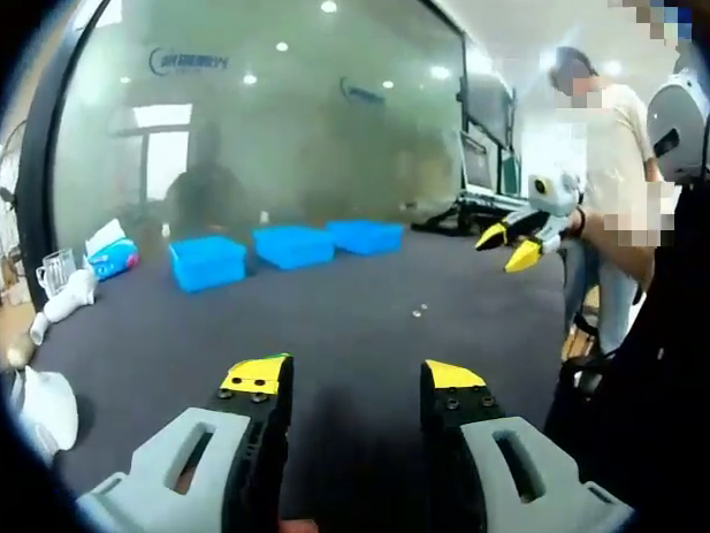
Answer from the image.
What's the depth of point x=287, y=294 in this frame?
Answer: 332 mm.
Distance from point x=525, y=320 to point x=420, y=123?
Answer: 1070 mm.
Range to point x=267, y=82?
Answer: 525 mm.
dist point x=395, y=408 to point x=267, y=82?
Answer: 785 mm.
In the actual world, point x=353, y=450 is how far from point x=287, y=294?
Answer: 246 mm.
